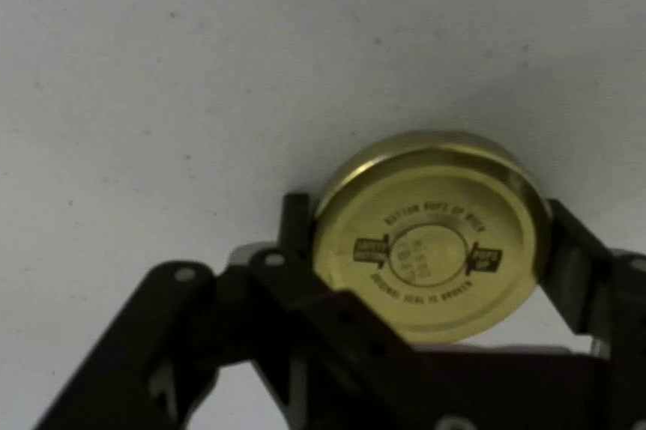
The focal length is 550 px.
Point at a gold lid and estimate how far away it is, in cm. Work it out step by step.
Location: (432, 230)
Edges: (344, 166), (527, 296)
Size in the image = sqrt((527 - 344)**2 + (296 - 166)**2) = 224 px
Actual size ~ 6.4 cm
Depth = focal length * actual size / size in the image = 550 * 6.4 / 224 = 15.7 cm
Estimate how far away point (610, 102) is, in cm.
15.1
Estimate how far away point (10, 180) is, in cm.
15.7
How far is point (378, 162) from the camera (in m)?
0.141
